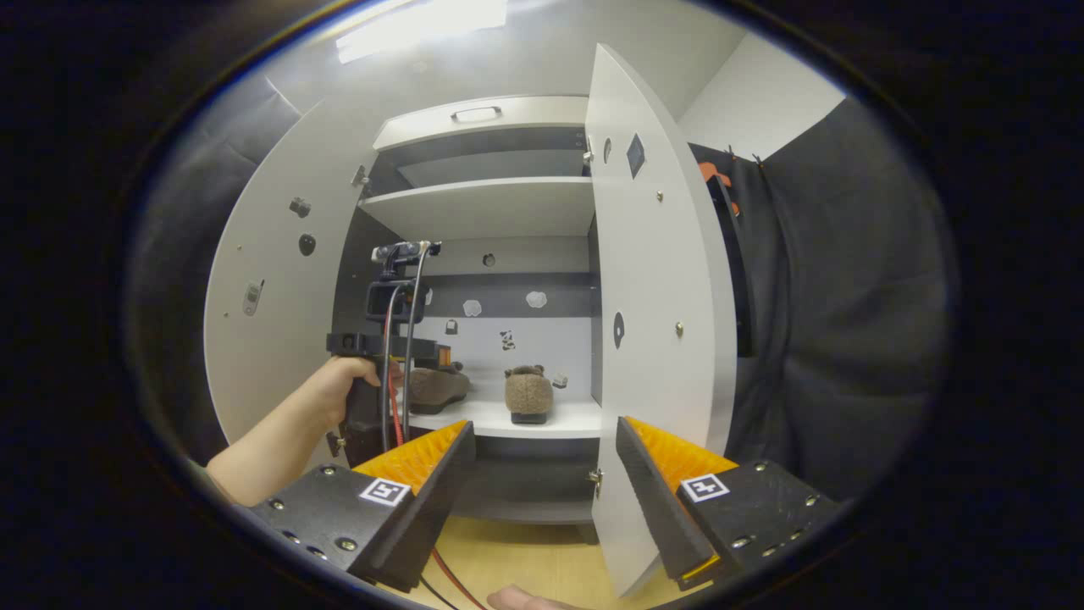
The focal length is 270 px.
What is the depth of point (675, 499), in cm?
6.2
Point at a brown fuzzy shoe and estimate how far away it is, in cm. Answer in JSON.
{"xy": [528, 390], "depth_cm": 37.3}
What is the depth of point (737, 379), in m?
0.695
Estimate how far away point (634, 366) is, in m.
0.220
